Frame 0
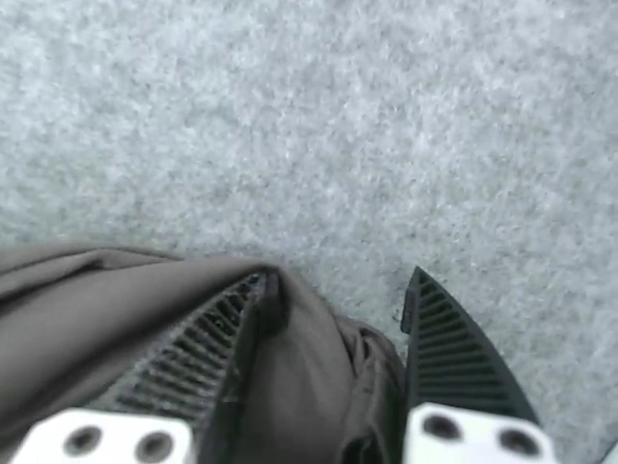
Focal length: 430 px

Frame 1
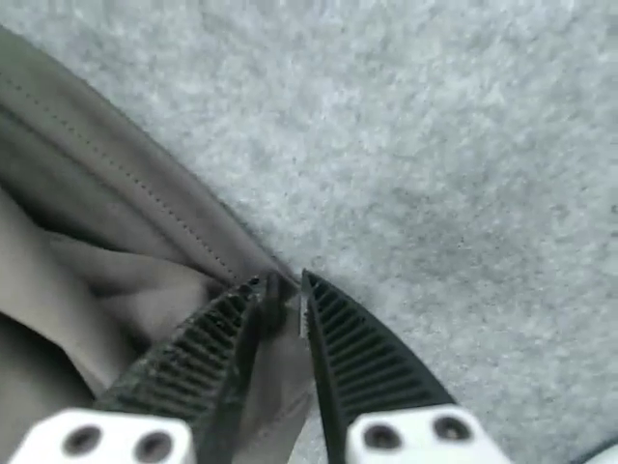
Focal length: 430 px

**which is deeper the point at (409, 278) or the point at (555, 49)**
The point at (409, 278).

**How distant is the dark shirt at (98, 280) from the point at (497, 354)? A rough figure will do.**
133mm.

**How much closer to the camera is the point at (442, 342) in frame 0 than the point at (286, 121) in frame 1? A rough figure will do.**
22mm.

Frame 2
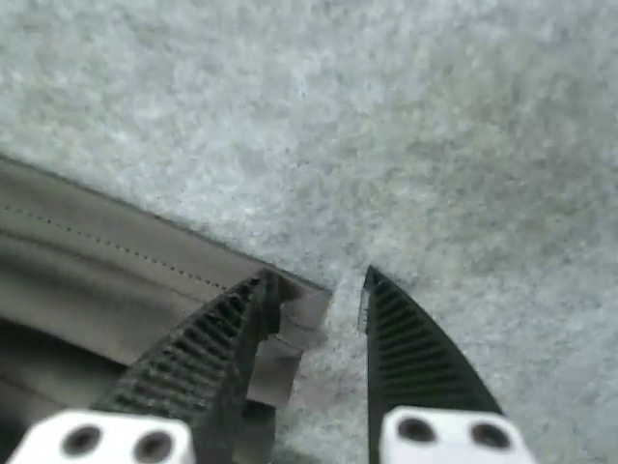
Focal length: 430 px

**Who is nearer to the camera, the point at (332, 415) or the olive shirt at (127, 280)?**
The olive shirt at (127, 280).

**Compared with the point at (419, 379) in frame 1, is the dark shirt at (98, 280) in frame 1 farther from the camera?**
Yep.

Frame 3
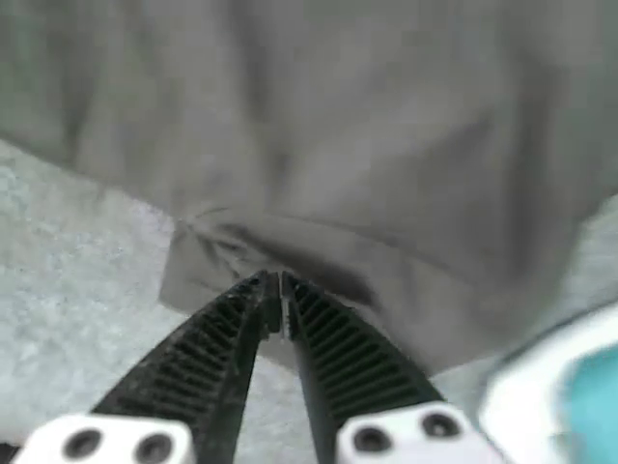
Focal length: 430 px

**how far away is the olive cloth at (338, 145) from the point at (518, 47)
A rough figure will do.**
66mm.

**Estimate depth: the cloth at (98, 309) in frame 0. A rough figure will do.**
127mm.

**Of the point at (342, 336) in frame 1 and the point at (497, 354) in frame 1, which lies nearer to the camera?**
The point at (342, 336) in frame 1.

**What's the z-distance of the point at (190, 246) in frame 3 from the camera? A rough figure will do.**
176mm.

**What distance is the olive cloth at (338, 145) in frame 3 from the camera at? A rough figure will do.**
159mm.

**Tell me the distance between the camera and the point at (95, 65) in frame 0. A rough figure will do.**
135mm.

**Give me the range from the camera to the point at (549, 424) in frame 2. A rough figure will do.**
164mm.

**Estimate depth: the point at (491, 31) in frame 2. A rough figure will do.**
103mm.

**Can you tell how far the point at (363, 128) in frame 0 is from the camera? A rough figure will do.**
140mm.

